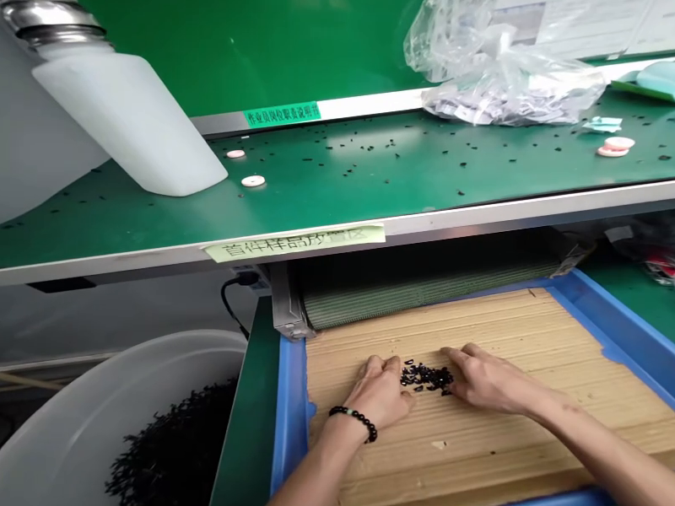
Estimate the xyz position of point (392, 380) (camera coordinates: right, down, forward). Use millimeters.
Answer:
(76, 229, 345)

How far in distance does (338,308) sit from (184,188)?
0.28m

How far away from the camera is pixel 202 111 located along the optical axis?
46.9 centimetres

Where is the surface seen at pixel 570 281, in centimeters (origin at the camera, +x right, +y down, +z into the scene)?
(45.7, 7.4, 46.9)

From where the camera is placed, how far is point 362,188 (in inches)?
7.80

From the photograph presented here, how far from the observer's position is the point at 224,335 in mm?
826

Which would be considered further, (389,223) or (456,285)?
(456,285)

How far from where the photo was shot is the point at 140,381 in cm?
86.6

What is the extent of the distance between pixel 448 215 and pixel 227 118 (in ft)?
1.12

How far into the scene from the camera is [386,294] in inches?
16.05

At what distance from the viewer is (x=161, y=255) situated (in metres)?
0.18

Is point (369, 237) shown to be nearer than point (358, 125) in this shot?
Yes

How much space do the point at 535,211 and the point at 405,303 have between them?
292 mm

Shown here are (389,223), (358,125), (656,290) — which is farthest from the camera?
(656,290)

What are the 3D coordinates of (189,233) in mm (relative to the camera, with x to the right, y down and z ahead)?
(-92, -15, 185)

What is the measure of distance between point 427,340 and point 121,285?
0.97 meters

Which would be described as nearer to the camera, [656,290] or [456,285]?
[456,285]

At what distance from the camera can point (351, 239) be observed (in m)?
0.17

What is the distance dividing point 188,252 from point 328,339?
39.4cm

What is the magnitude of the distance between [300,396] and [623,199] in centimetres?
49.0

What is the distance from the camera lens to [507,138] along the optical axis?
241 millimetres

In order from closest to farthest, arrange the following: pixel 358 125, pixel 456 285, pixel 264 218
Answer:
pixel 264 218 < pixel 358 125 < pixel 456 285

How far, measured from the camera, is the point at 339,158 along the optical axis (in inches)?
10.28
